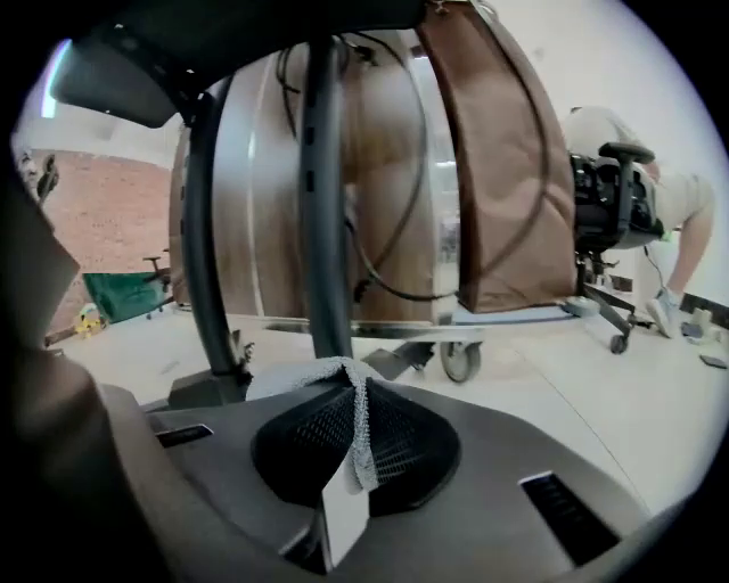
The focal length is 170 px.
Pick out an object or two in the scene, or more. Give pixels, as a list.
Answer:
- pale mesh cloth (362, 428)

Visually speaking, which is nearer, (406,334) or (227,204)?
(406,334)

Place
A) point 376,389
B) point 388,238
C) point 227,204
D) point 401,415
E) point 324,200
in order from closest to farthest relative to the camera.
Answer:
point 401,415
point 376,389
point 324,200
point 388,238
point 227,204

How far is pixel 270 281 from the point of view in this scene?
1.153 feet

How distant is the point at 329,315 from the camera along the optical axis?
168 millimetres

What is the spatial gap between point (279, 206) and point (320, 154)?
203 millimetres

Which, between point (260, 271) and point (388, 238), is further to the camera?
point (260, 271)

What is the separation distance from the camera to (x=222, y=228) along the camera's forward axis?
0.363 meters

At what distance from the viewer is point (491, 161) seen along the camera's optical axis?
21.2 centimetres

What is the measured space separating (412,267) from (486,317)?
0.168 metres

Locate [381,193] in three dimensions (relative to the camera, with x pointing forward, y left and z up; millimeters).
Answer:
(249, -23, 152)

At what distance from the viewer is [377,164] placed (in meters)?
0.240

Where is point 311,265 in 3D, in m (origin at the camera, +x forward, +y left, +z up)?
(0.158, 0.052, 0.022)

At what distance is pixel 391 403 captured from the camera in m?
0.078

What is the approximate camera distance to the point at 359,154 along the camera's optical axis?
0.245 meters

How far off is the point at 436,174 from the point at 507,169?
142 millimetres

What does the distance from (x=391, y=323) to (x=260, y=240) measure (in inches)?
12.78

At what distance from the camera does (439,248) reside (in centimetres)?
23.9
